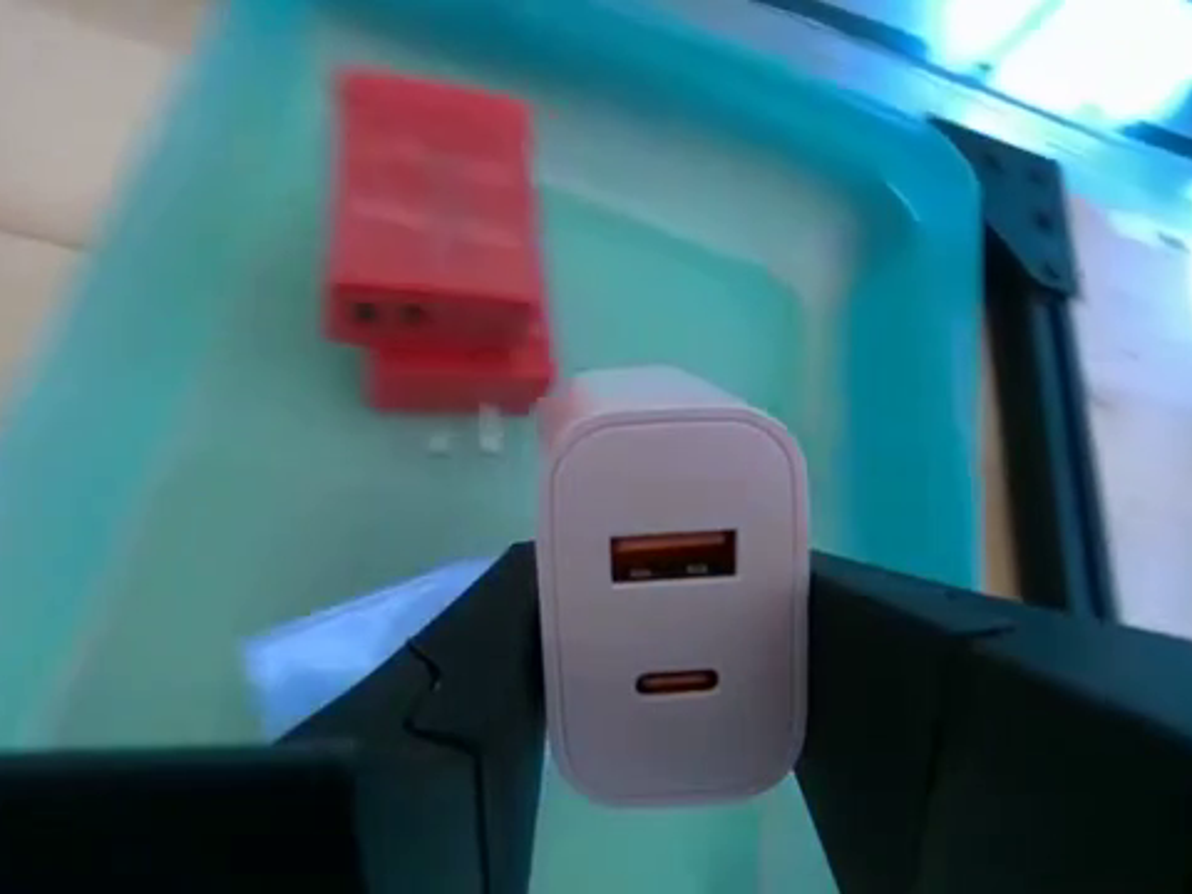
The breadth of the red plug block at (435, 276) is about 4.4 cm.
